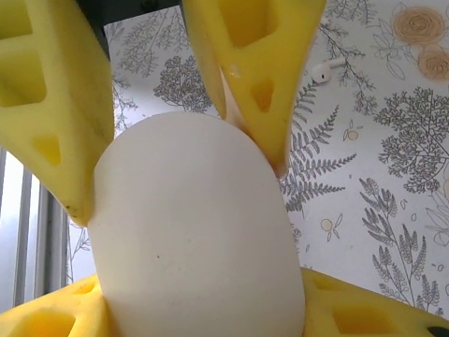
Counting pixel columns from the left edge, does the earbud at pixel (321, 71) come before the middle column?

No

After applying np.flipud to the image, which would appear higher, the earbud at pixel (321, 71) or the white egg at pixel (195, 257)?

The white egg

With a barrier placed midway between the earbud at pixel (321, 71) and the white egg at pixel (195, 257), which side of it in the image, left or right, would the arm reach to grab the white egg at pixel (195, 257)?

Left

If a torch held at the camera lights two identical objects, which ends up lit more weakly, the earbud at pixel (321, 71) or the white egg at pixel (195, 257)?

The earbud

